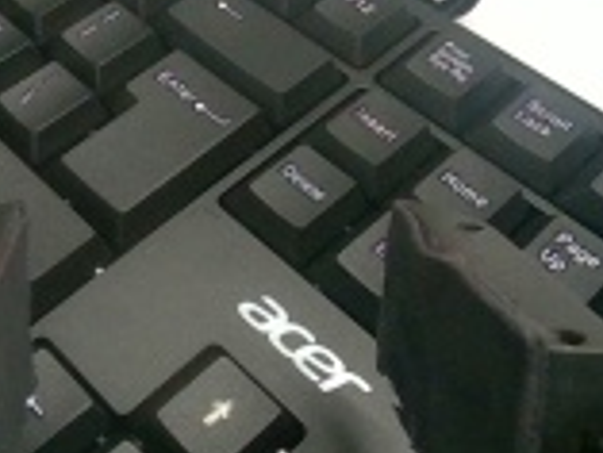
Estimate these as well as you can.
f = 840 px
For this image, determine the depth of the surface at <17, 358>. Around 8.7 centimeters.
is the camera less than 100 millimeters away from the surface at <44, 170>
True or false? False.
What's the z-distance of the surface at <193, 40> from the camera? Somewhere near 16.0 centimeters.
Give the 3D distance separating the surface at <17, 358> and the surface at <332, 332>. Estimated: 5.8 centimeters.
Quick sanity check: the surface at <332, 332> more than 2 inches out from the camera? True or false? True.
